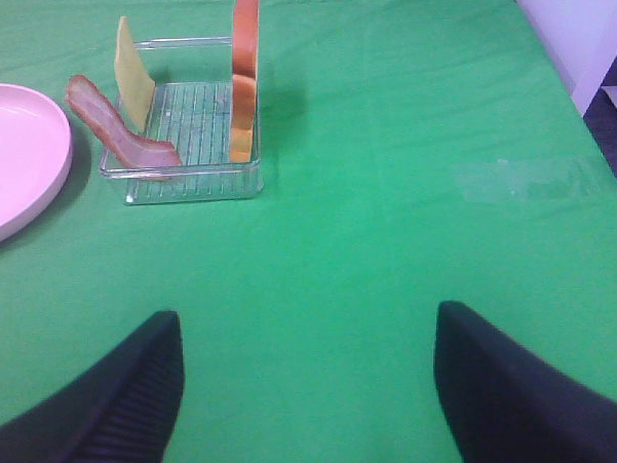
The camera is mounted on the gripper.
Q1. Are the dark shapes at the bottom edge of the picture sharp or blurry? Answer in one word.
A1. Blurry

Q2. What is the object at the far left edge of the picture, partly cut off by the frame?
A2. It is a pink, rounded plate or shallow dish.

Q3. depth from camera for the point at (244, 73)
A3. 15.9 inches.

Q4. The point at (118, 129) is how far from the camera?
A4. 17.6 inches.

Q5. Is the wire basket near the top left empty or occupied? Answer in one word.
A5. Occupied

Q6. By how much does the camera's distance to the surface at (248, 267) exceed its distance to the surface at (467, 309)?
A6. 11.9 inches.

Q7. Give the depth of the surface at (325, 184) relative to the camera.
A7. 18.4 inches.

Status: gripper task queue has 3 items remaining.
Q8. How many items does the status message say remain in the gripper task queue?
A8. The status message says 3 items remain.

